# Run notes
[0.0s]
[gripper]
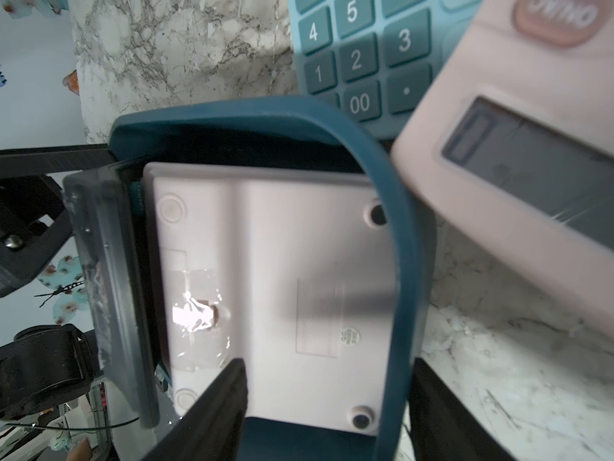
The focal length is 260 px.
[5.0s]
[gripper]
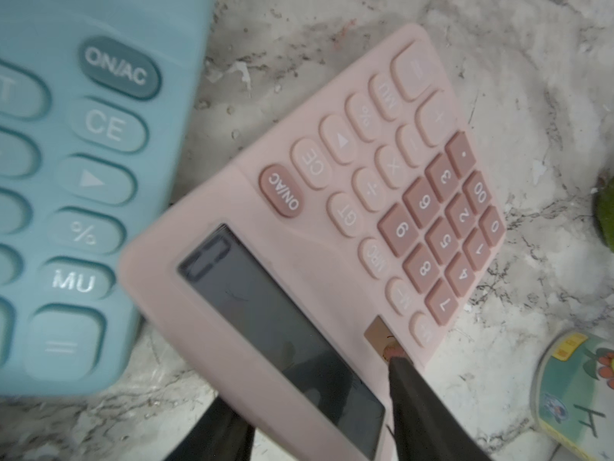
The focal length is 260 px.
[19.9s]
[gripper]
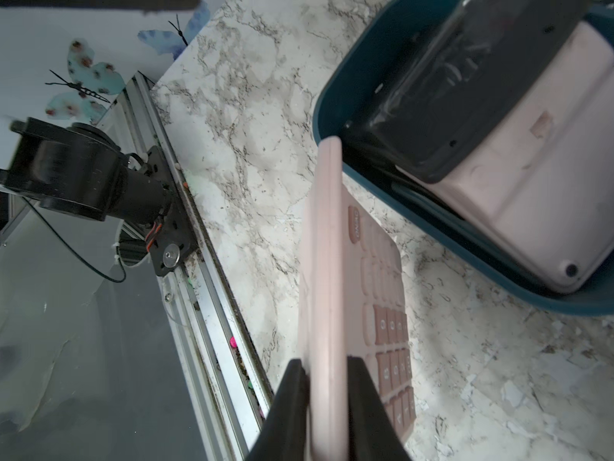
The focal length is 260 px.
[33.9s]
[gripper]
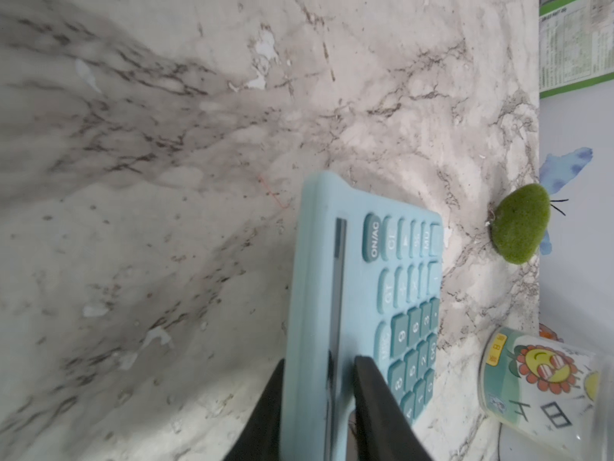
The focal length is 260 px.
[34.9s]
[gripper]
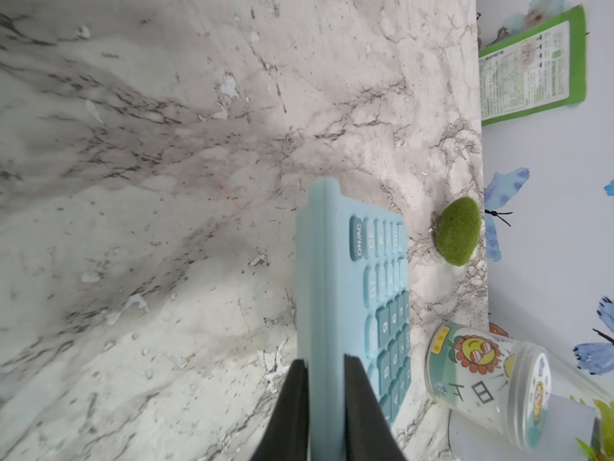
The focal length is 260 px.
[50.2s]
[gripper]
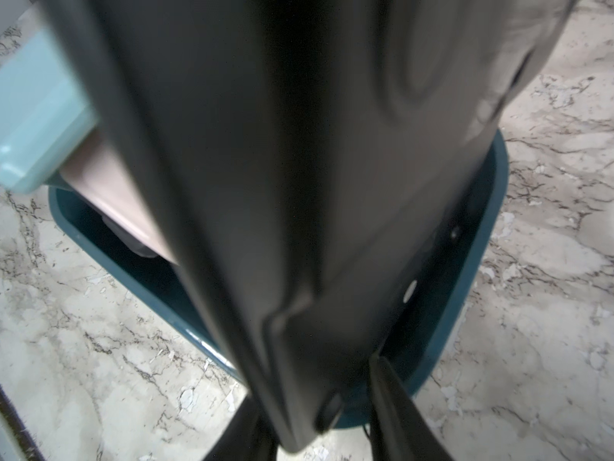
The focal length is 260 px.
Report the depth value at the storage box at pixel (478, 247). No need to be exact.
0.10 meters.
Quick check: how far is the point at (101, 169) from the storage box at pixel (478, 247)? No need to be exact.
0.14 meters.
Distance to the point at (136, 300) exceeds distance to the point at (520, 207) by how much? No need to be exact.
0.04 meters.
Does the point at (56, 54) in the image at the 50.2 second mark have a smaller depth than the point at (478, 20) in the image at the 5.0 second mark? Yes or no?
Yes.
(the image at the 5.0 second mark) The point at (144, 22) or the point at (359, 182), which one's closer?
The point at (144, 22).
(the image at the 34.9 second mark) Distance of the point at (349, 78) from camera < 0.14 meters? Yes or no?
No.
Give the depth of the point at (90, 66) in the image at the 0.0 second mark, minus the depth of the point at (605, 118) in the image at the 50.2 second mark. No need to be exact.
0.25 meters.
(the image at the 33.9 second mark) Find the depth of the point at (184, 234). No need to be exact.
0.09 meters.
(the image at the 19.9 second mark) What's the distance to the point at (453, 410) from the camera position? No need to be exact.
0.19 meters.
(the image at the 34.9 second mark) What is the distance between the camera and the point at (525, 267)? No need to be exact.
0.39 meters.
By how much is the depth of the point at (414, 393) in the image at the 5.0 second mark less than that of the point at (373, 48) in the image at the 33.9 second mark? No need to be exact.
0.07 meters.
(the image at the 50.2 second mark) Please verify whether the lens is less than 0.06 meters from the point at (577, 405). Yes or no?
No.
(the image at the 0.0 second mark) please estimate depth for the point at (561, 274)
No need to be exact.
0.05 meters.
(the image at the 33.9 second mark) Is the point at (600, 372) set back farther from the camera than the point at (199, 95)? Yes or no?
Yes.
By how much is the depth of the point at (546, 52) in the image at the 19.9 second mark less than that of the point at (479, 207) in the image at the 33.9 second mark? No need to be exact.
0.09 meters.
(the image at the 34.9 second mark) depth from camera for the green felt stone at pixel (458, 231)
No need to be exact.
0.26 meters.
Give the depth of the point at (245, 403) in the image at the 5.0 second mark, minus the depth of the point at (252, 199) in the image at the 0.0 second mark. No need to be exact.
-0.03 meters.
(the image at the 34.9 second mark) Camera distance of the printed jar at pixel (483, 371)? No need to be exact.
0.23 meters.
